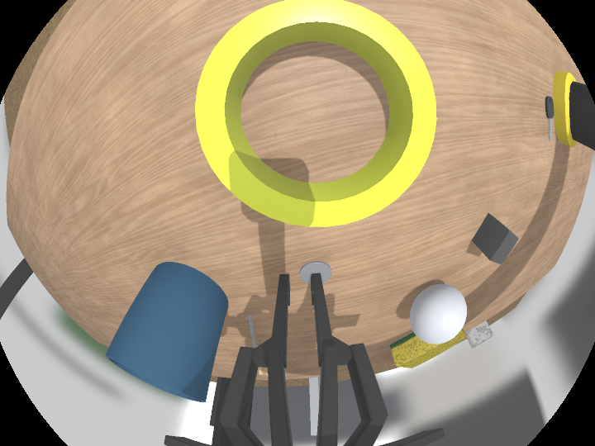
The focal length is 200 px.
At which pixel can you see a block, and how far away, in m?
(494, 239), 0.104 m

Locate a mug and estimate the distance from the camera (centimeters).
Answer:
[173, 331], 9.4 centimeters

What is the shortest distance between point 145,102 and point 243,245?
0.11 meters

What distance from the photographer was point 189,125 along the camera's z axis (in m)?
0.09

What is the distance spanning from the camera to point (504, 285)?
181 millimetres

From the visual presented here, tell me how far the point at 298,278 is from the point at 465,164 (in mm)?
146

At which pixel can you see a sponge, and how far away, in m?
(420, 349), 0.184 m

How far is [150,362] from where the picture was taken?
0.07m

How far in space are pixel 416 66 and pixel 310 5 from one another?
48 millimetres

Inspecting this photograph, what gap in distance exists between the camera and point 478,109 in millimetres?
75

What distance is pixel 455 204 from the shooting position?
0.11 meters

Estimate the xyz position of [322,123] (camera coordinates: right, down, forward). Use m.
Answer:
(0.012, -0.049, 0.089)

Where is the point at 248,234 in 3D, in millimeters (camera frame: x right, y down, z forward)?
(-31, 7, 123)

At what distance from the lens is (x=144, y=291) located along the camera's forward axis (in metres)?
0.11

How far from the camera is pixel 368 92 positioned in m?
0.08

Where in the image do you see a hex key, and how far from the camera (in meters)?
(252, 329), 0.181 meters

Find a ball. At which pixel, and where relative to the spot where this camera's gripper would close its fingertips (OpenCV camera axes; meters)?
(438,314), offset (0.109, 0.030, -0.024)

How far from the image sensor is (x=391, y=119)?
8.4 centimetres

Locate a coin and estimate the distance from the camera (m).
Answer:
(315, 269), 0.137 m
